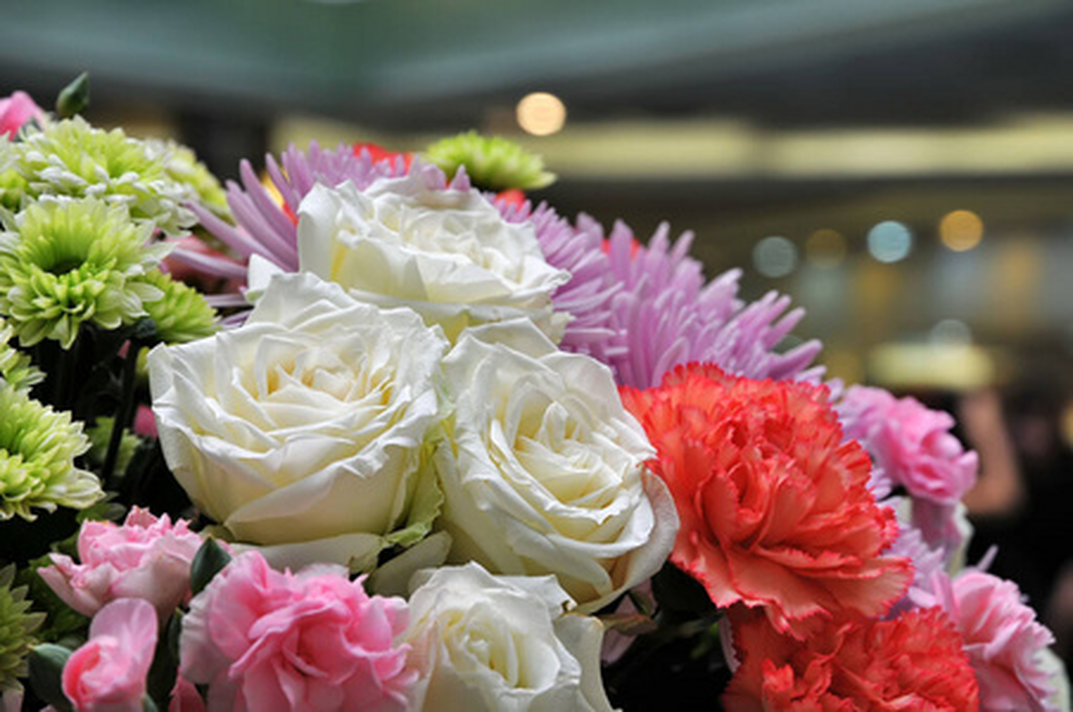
Operator: how long is the thing, the green chrysanthemum at (103, 172)
A. 3.3 cm B. 4.8 cm
Robot: B
Operator: What would a ruler say the white rose at (428, 255) is, lengthwise?
A. 6.6 cm B. 4.1 cm
Robot: A
Operator: I'm curious how long the red carnation at (770, 497) is.
A. 15.5 cm B. 7.5 cm C. 1.7 cm D. 3.6 cm
Robot: B
